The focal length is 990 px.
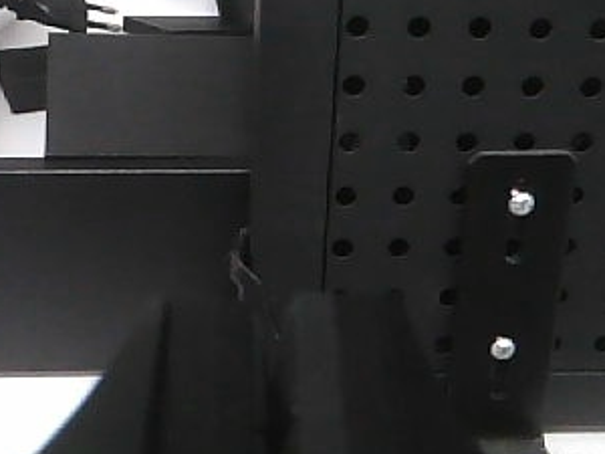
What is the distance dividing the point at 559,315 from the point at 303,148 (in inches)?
3.67

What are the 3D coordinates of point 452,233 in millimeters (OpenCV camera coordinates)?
(42, 2, 280)

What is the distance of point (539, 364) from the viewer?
0.981ft

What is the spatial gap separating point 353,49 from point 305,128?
25 mm

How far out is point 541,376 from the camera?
301mm

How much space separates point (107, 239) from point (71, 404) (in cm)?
5.4

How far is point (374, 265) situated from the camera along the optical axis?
28.3cm

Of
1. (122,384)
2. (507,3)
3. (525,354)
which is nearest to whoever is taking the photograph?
(122,384)

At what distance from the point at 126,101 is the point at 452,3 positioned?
0.11 meters

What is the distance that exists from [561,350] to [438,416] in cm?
22.2

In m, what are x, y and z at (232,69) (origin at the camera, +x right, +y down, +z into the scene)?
(-0.022, -0.050, 0.313)

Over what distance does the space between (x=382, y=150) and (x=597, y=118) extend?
2.31 inches

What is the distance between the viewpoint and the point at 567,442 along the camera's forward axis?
0.32m

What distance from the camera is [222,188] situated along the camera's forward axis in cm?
30.2

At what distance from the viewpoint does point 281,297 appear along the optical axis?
28.4 cm

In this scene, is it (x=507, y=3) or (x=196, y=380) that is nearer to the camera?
(x=196, y=380)

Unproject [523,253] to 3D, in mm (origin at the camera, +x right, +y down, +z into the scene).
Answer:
(62, 7, 282)

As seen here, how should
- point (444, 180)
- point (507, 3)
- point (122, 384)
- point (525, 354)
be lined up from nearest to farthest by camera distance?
point (122, 384)
point (507, 3)
point (444, 180)
point (525, 354)

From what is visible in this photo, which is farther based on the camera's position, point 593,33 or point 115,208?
point 115,208

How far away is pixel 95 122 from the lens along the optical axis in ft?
0.99

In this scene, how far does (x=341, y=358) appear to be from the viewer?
0.321ft

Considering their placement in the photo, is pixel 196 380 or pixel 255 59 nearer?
pixel 196 380

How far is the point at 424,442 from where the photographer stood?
0.286ft
